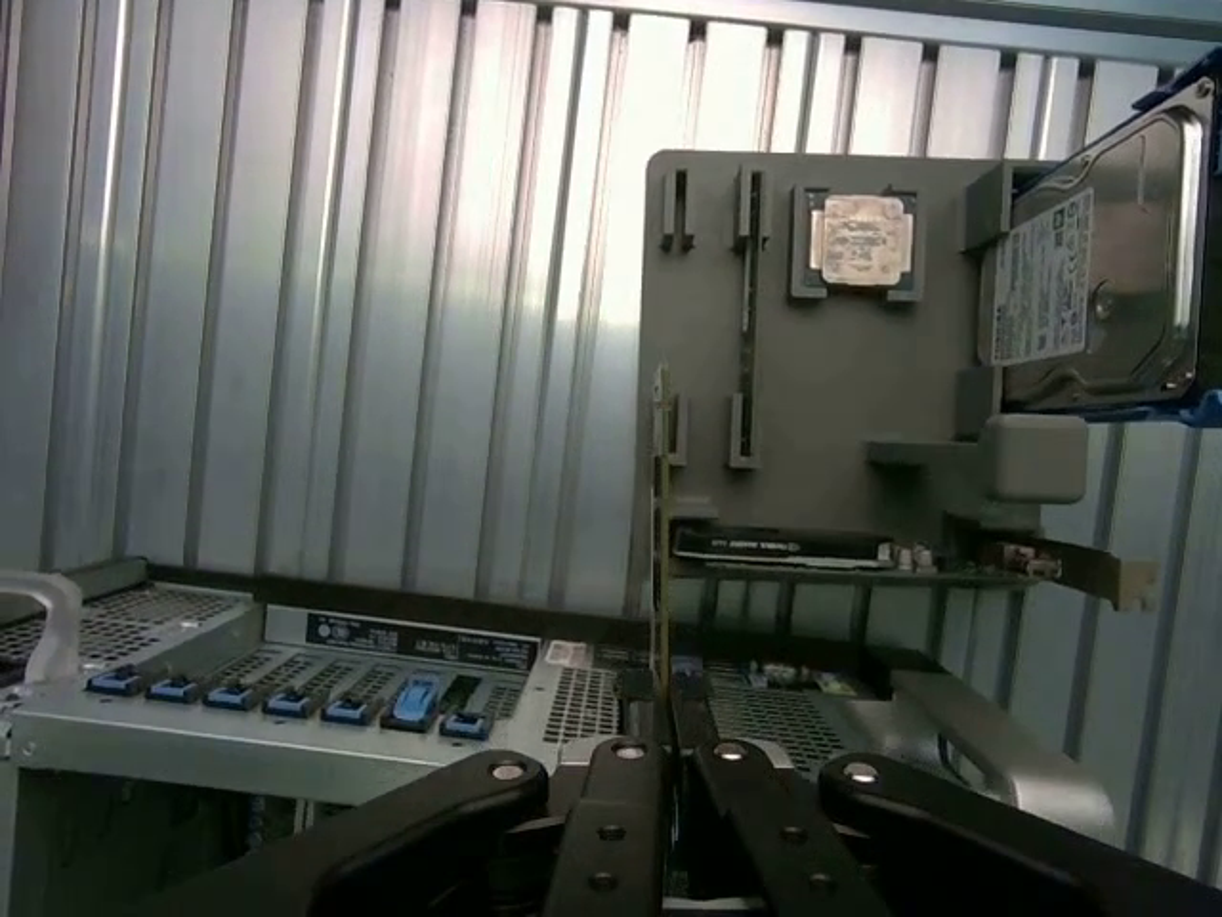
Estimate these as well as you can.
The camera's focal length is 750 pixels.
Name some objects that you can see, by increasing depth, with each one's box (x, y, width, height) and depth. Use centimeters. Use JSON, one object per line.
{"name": "silver hard drive", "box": [980, 80, 236, 331], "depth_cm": 27.6}
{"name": "gray plastic holder board", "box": [632, 151, 363, 432], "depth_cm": 37.6}

